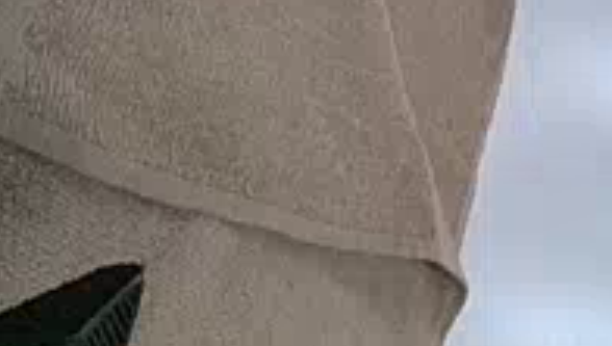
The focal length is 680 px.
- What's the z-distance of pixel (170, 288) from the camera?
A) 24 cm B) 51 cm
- A
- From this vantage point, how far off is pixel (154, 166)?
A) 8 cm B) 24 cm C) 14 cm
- B
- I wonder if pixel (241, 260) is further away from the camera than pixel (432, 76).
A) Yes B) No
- B
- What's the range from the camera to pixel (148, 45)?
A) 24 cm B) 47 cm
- A
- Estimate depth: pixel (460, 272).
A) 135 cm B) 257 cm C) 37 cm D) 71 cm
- C
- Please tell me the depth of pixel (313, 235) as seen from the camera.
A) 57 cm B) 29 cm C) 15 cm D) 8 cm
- B
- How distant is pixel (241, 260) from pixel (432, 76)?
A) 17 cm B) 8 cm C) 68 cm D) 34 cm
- A
